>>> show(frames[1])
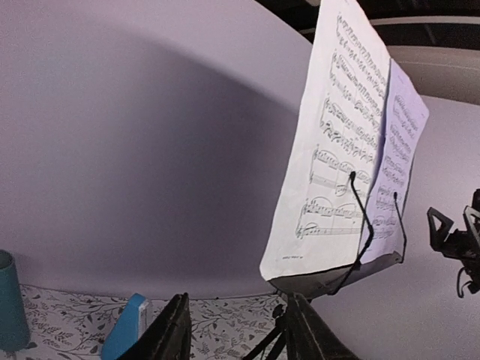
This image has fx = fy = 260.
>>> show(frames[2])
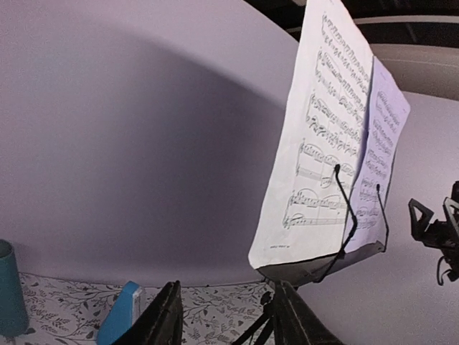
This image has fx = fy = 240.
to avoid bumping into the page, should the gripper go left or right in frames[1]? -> Left
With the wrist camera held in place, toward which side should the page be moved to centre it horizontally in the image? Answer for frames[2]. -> Left
